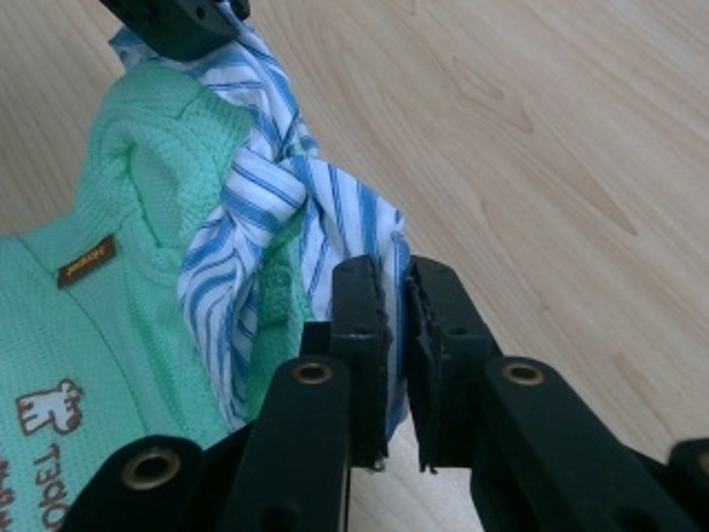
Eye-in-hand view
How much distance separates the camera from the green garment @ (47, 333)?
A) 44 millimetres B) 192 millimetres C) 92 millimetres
B)

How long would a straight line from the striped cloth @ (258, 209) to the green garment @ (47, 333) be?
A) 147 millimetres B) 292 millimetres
A)

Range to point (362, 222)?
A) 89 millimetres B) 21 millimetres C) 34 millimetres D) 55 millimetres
A)

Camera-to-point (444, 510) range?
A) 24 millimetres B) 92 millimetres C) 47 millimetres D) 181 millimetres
D)

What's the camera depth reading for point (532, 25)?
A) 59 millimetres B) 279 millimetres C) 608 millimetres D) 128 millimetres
B)

